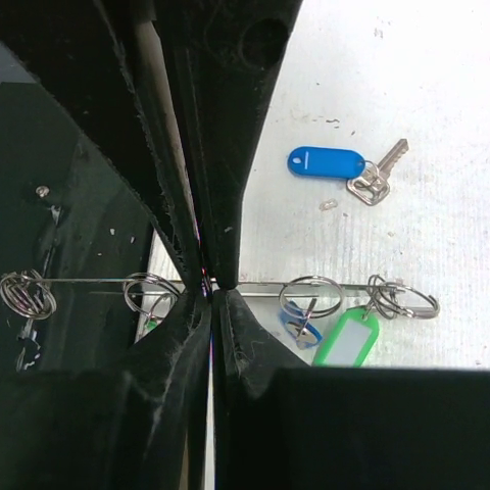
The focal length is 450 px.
Rotate the picture 90 degrees clockwise: which edge, bottom or top, is the green key tag at (344, 349) now closer to?
Answer:
bottom
If someone looks at this photo as it is, which side, left or right, should they search for the green key tag at (344, 349)?
Answer:
right
If you rotated this photo by 180 degrees, would the green key tag at (344, 349) be the lower of the two, compared with the blue key at (313, 162)?
Answer:
no
Treating the picture as a map oriented with south at the top, which is further south: the blue key at (313, 162) or the green key tag at (344, 349)?
Answer:
the blue key
